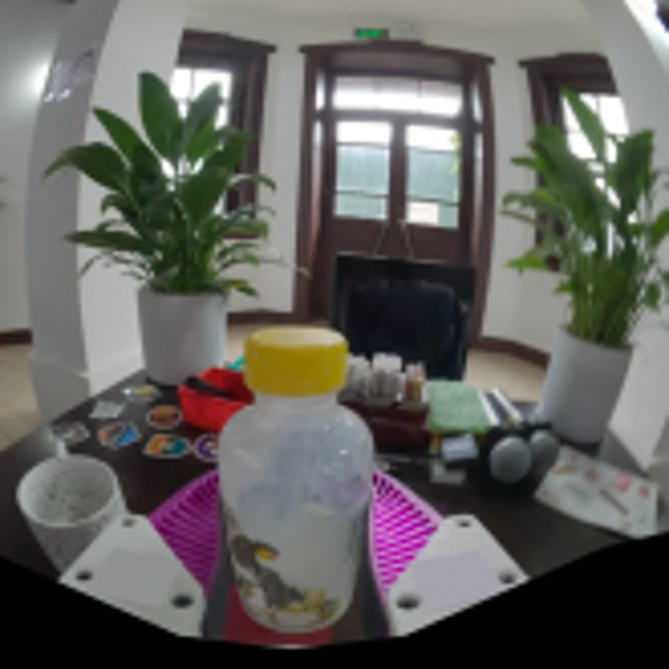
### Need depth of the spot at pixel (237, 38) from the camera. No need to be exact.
2.5 meters

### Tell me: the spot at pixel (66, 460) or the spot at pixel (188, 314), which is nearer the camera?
the spot at pixel (66, 460)

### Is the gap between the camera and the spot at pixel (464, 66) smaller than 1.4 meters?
no

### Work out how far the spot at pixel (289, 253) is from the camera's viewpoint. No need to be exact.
3.4 meters

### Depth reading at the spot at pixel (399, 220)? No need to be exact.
3.5 meters

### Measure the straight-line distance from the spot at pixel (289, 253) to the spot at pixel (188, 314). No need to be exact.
3.0 meters

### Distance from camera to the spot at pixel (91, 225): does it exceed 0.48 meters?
yes

